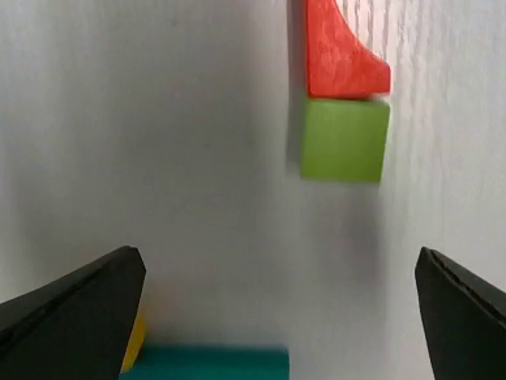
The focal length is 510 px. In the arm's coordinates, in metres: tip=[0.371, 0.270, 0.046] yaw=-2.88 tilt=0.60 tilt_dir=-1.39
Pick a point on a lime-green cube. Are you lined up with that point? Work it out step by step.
Lime-green cube: at (344, 133)
Where the gripper would land if lowered vertically: (276, 219)
Error right in the picture ~ 0.020 m
Error up in the picture ~ 0.035 m
Picture right, in the arm's axes = (cos(yaw), sin(yaw)) = (cos(-2.88), sin(-2.88)) = (-0.966, -0.259)
Picture up, in the arm's axes = (-sin(yaw), cos(yaw)) = (0.259, -0.966)
Move = error right * picture right + error up * picture up = 0.020 * (-0.966, -0.259) + 0.035 * (0.259, -0.966) = (-0.010, -0.039) m
New position = tip + move = (0.371, 0.270) + (-0.010, -0.039) = (0.361, 0.231) m
Length of the move = sqrt((-0.010)**2 + (-0.039)**2) = 0.040 m
Lined up (within 0.02 m)? 0.040 >= 0.02, so no
